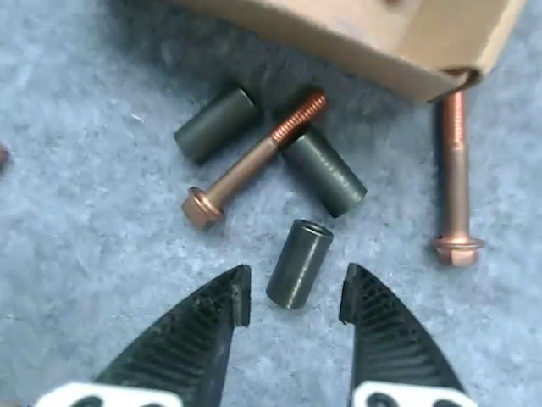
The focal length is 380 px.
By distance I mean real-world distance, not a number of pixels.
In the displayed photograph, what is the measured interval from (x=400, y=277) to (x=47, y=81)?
0.179m

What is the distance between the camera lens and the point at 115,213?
0.176 metres

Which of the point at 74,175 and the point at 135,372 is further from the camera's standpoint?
the point at 74,175

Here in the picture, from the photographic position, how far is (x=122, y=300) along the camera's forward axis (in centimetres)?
18.1

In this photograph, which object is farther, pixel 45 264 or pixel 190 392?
pixel 45 264

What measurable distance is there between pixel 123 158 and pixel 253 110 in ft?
0.218

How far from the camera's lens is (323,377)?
0.576 feet

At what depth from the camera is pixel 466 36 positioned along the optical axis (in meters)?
0.112

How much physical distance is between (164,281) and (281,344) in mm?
61

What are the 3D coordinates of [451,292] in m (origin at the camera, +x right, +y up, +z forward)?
(0.073, -0.038, 0.164)

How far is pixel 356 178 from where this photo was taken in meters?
0.153

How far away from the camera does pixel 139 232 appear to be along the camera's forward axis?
0.176m

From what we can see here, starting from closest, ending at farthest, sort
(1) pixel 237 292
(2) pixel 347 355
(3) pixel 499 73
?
(1) pixel 237 292, (3) pixel 499 73, (2) pixel 347 355

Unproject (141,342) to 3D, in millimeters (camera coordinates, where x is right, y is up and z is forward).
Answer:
(-32, -32, 88)

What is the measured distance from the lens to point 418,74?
0.113 metres

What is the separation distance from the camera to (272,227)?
0.169 metres

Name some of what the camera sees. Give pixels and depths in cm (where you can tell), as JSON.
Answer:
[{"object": "cardboard box", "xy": [364, 34]}, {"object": "copper bolt", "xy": [254, 161], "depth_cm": 15.7}, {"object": "dark sleeve", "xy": [301, 263], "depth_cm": 15.4}]

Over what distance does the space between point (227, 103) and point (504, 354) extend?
15.8cm
